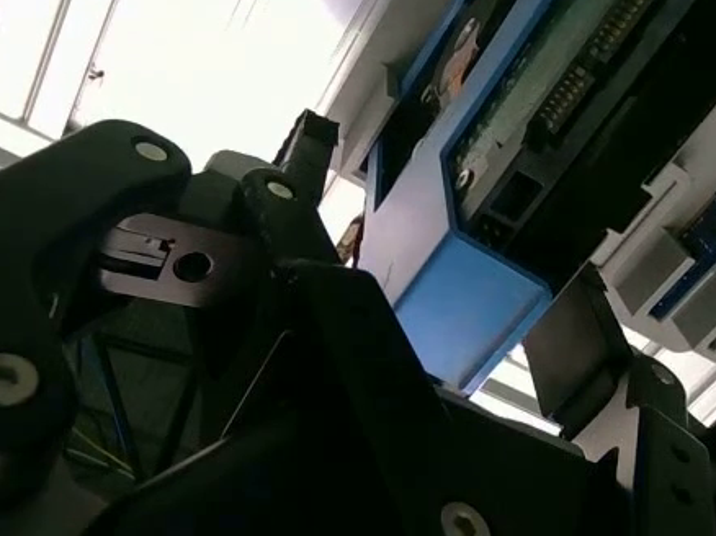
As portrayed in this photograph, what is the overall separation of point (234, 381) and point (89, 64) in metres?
0.20

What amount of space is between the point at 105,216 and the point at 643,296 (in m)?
0.24

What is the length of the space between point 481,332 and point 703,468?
0.04 m

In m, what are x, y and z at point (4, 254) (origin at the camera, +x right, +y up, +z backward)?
(-0.039, 0.002, -0.073)

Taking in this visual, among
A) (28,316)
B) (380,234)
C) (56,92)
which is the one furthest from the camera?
(56,92)

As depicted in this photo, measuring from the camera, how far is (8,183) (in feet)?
0.27

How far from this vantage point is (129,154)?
9.7 centimetres

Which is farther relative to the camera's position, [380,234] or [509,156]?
[380,234]

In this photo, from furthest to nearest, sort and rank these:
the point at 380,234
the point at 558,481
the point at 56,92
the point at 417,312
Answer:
the point at 56,92
the point at 380,234
the point at 417,312
the point at 558,481

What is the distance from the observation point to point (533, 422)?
1.113 feet

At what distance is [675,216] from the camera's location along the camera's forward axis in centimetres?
26.7

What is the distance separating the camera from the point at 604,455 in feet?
0.34

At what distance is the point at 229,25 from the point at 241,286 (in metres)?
0.17

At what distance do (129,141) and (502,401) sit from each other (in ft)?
0.90

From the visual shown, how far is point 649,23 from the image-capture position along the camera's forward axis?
0.297 ft

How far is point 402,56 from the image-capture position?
0.24 m

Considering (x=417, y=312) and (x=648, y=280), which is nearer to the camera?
(x=417, y=312)

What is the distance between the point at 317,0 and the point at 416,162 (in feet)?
0.38

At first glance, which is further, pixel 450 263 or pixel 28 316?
pixel 450 263

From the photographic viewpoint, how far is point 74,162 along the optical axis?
0.297 feet

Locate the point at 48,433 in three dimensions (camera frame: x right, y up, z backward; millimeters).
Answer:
(-27, -15, -59)

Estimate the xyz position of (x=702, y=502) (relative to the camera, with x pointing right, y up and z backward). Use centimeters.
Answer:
(4.7, -3.2, -8.7)

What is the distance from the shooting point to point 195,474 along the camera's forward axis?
70 millimetres
